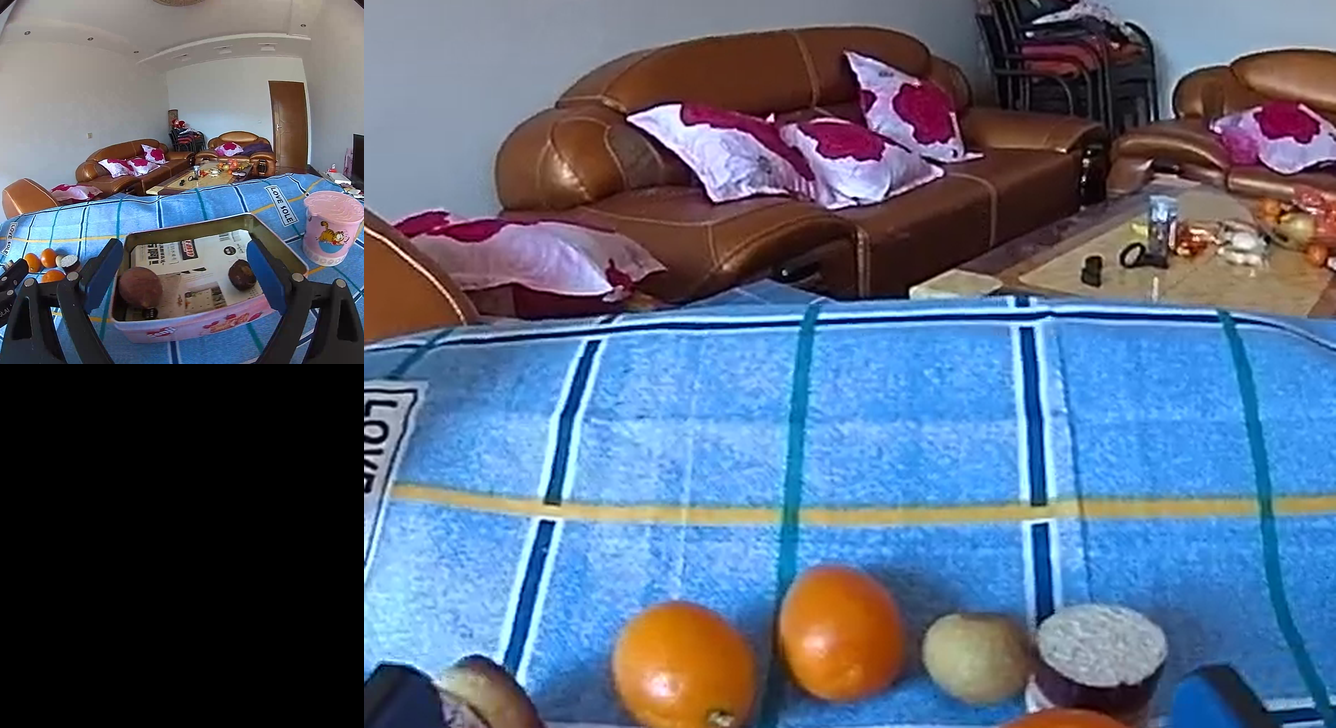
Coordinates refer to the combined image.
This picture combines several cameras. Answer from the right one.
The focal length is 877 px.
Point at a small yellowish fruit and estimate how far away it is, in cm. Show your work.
Position in the image: (977, 656)
Endpoints: (977, 612), (977, 705)
Size in the image = 705 - 612 = 93 px
True size ≈ 2.4 cm
Distance = focal length × true size / size in the image = 877 × 2.4 / 93 = 22.6 cm
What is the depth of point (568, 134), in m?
2.214
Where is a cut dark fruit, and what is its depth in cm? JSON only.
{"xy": [1099, 661], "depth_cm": 19.6}
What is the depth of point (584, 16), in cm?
240.4
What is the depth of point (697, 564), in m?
0.265
